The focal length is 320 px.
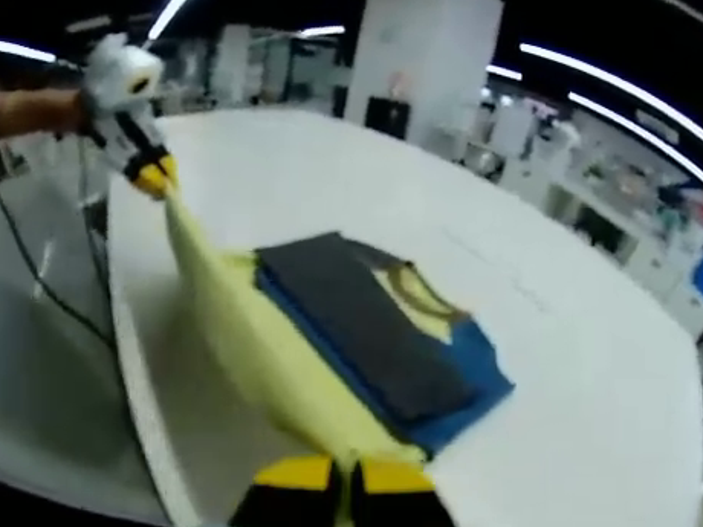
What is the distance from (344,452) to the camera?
0.103 meters

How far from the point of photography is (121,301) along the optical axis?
0.310 metres

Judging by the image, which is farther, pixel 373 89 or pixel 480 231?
pixel 373 89

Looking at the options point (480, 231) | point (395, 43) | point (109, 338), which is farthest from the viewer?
point (395, 43)

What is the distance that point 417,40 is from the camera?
239.3 centimetres

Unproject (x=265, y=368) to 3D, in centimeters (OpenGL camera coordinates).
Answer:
(-3.7, -4.5, -13.0)

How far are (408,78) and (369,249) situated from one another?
2.746 metres

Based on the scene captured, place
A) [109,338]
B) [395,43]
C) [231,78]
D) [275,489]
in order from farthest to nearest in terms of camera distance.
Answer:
[231,78]
[395,43]
[109,338]
[275,489]

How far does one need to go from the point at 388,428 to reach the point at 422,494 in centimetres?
19.0

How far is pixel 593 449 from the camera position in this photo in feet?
0.801

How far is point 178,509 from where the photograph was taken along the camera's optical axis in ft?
0.500

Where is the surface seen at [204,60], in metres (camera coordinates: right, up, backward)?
(-2.526, 3.743, -4.478)

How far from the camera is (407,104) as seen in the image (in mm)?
2597

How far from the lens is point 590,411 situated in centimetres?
29.3

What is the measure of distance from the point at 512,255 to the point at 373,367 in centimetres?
45.6

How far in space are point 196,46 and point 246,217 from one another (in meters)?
5.931

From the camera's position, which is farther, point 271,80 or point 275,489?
point 271,80

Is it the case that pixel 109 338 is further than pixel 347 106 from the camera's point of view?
No

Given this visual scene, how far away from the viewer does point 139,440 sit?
19.0 cm

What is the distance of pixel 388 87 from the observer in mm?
2746

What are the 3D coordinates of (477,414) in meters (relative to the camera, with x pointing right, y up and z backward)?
(0.123, -0.141, -0.266)

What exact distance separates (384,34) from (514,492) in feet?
11.308

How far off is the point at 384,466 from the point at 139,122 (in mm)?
387
